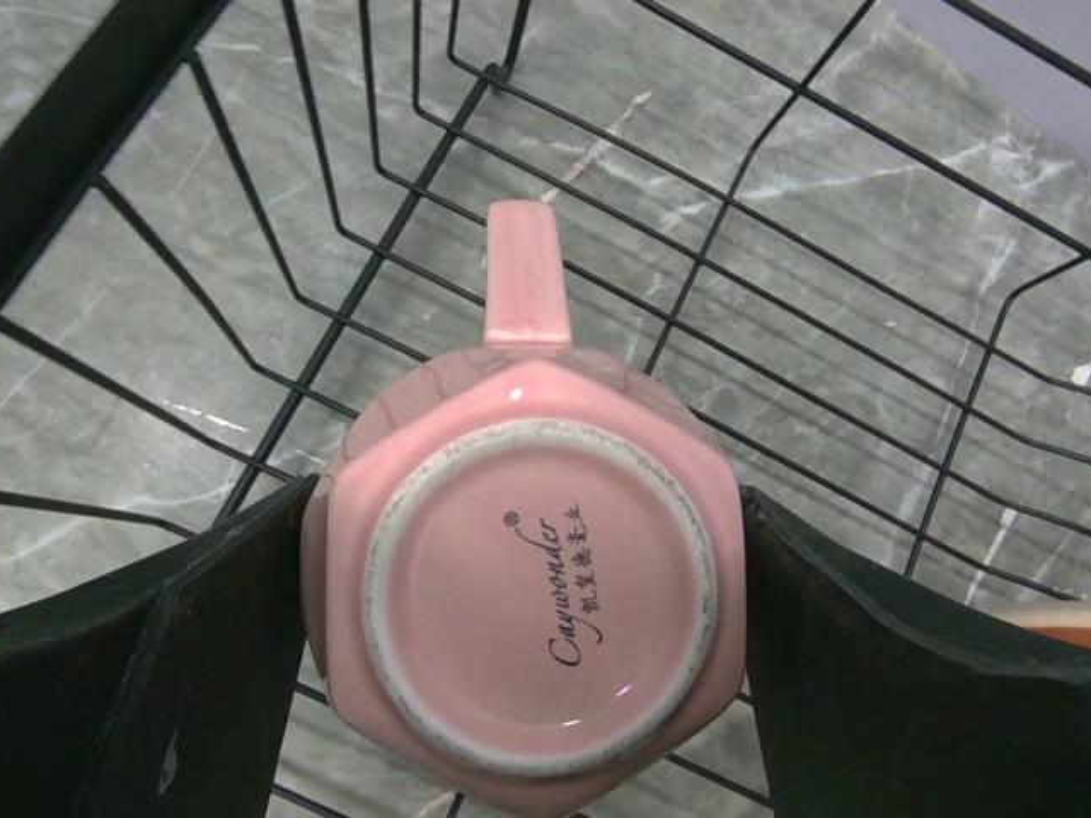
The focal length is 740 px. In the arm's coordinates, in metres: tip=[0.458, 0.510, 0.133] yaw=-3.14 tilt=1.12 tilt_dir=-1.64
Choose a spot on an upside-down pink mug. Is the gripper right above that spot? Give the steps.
Upside-down pink mug: pixel (527, 588)
Spot straight below the gripper: (527, 498)
Gap right in the image ≈ -0.004 m
Gap up in the image ≈ -0.018 m
Image right, in the arm's axes = (cos(yaw), sin(yaw)) = (cos(-3.14), sin(-3.14)) = (-1.000, -0.002)
Image up, in the arm's axes = (-sin(yaw), cos(yaw)) = (0.002, -1.000)
Move = gap right * image right + gap up * image up = -0.004 * (-1.000, -0.002) + (-0.018) * (0.002, -1.000) = (0.004, 0.018) m
Goal = tip + move = (0.458, 0.510) + (0.004, 0.018) = (0.462, 0.528) m
Distance to move = sqrt(0.004^2 + 0.018^2) = 0.018 m
Lined up (within 0.02 m)? 0.018 < 0.02, so yes
